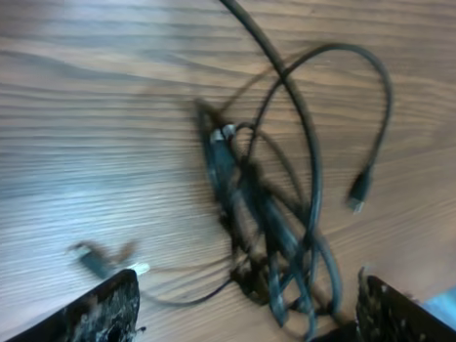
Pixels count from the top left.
The small plug lies ahead of the gripper tips, along the gripper axis, by 22 cm.
From the hand's current position, the small plug is to the right.
